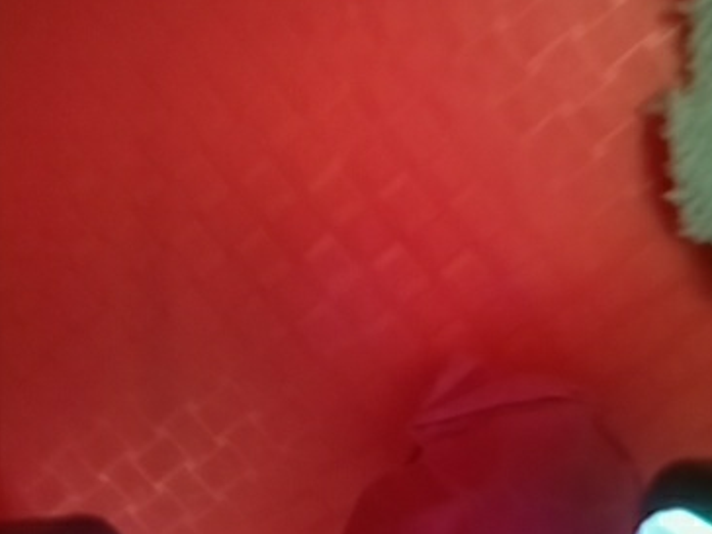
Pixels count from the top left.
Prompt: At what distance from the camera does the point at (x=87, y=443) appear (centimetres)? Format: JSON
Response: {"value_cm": 12.0}

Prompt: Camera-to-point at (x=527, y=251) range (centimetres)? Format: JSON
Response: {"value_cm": 10.1}

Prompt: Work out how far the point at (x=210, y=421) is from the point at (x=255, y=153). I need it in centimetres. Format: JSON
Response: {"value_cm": 4.8}

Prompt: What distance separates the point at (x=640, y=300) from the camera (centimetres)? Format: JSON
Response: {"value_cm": 9.9}

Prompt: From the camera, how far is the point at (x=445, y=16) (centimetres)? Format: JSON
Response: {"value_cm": 9.6}

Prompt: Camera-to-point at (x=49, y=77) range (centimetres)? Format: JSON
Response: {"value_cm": 10.8}

